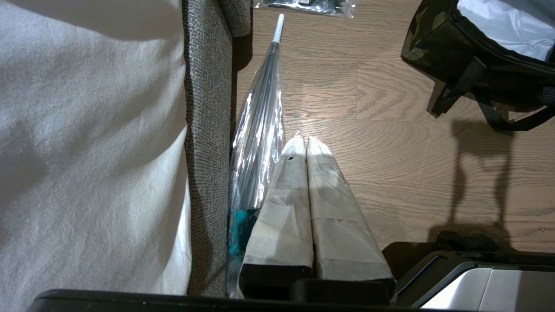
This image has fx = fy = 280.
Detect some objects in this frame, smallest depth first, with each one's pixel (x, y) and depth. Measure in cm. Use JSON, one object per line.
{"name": "white blanket", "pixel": [94, 194], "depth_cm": 15.0}
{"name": "camouflage bag", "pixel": [441, 43], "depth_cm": 50.3}
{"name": "clear plastic umbrella", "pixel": [257, 146], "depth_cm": 57.9}

